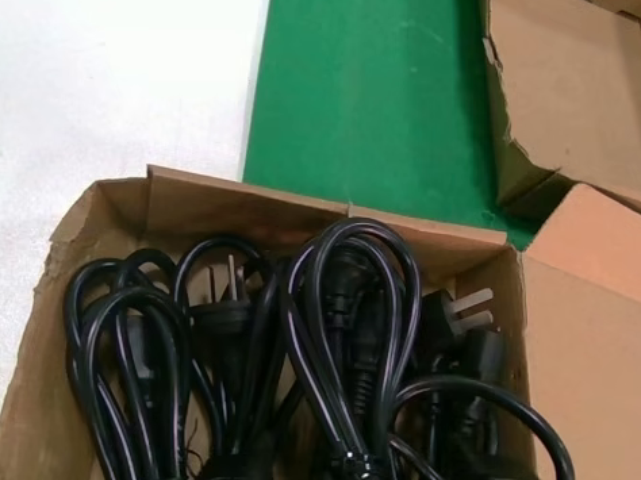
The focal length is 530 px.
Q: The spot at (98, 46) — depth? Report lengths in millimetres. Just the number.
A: 302
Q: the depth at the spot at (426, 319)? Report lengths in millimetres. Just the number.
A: 261
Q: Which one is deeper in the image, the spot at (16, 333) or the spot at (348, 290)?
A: spot at (16, 333)
